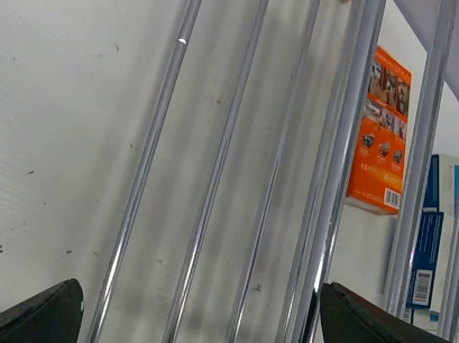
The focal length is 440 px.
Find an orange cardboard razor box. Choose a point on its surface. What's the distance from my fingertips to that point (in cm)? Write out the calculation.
Where the fingertips would meet: pixel (202, 290), depth ≈ 14.9 cm
Orange cardboard razor box: pixel (378, 166), depth ≈ 47.5 cm
Ahead = object depth − fingertip depth = 47.5 − 14.9 = 32.6 cm
Right of the fingertips ≈ 17.9 cm
Down from the fingertips ≈ -9.6 cm
Total distance = √(ahead² + right² + down²) = √(32.6² + 17.9² + (-9.6)²) = 38.4 cm
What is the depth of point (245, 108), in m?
0.39
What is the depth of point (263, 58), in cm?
40.1
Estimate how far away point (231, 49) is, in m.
0.38
